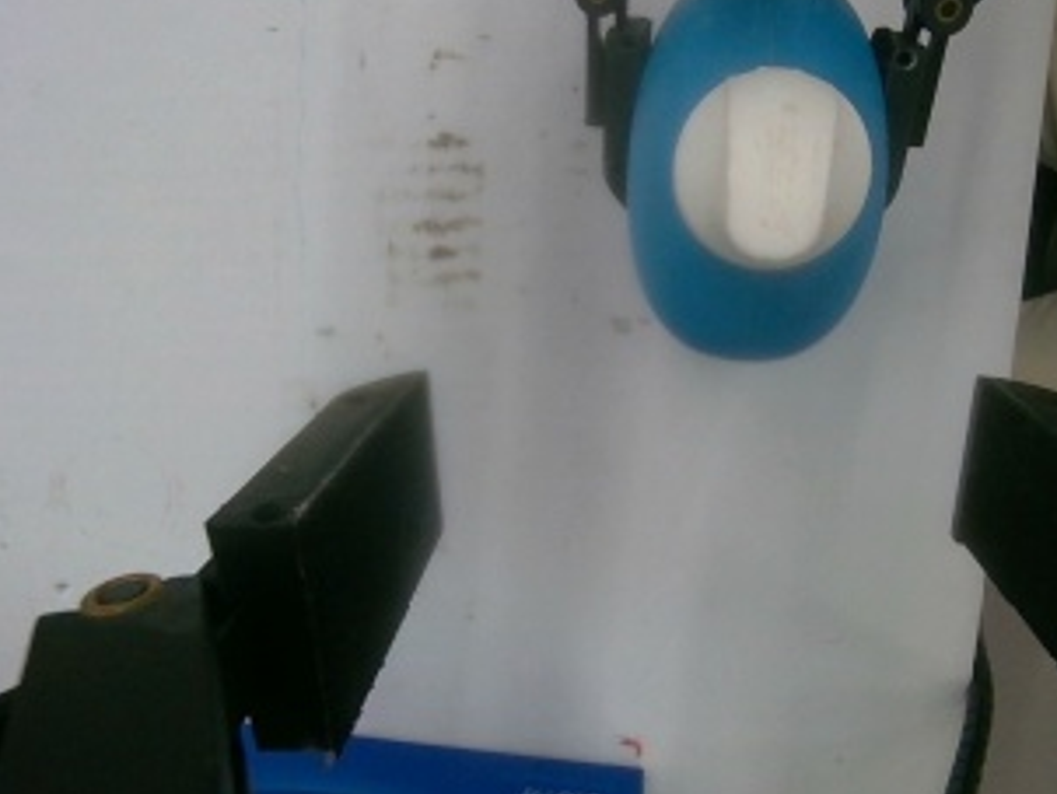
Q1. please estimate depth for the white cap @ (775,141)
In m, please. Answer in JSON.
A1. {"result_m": 0.120}

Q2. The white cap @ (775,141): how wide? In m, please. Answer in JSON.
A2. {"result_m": 0.031}

